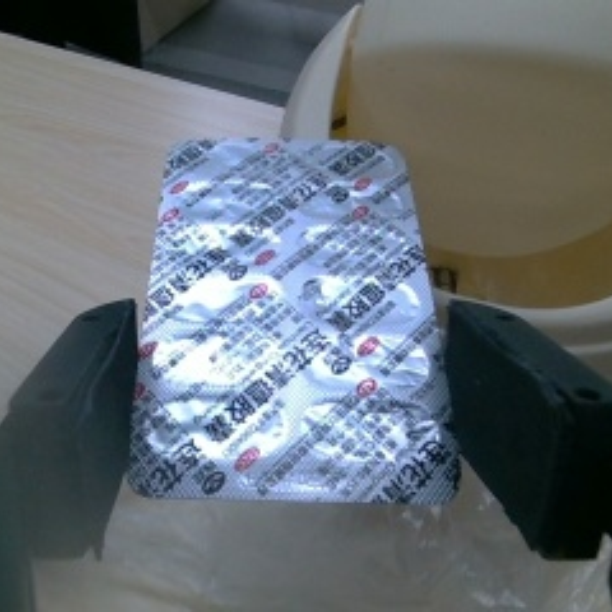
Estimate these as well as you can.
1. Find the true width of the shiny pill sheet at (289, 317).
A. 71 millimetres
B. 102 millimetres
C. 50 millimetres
C. 50 millimetres
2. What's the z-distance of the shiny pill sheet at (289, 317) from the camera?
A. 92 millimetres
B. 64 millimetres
A. 92 millimetres
